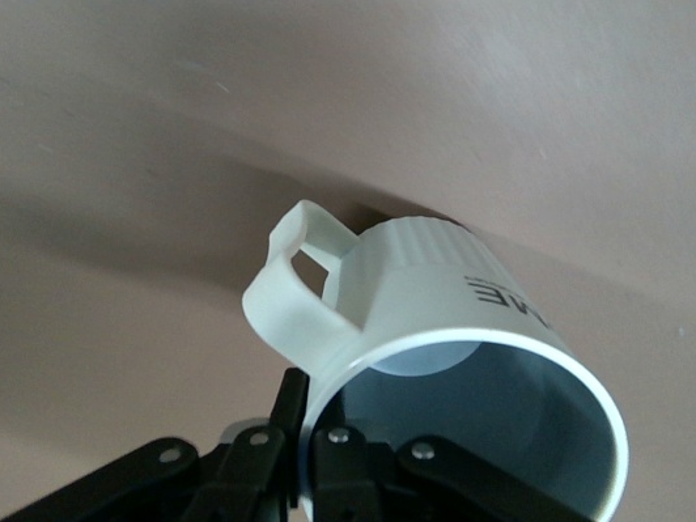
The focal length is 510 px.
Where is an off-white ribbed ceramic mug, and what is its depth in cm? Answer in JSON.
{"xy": [453, 378], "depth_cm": 21.5}
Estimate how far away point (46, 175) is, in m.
0.209
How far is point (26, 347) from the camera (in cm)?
23.9
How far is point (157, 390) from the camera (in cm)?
24.3
